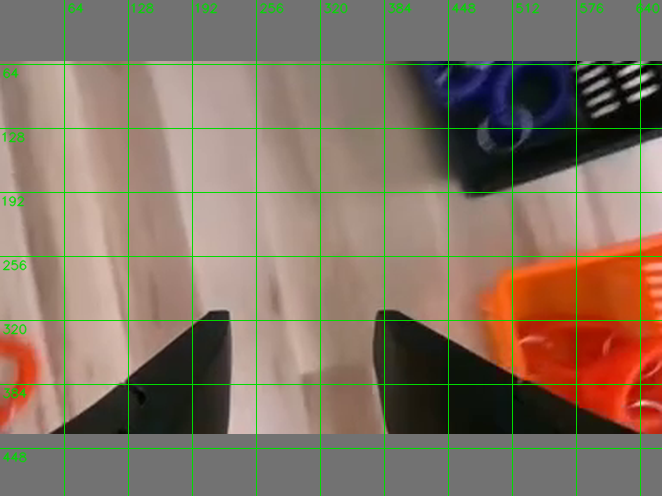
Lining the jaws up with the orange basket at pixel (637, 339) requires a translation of 7.3 inches to the right and 3.6 inches down.
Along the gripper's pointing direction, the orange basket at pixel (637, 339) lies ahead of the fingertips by 6.0 inches.
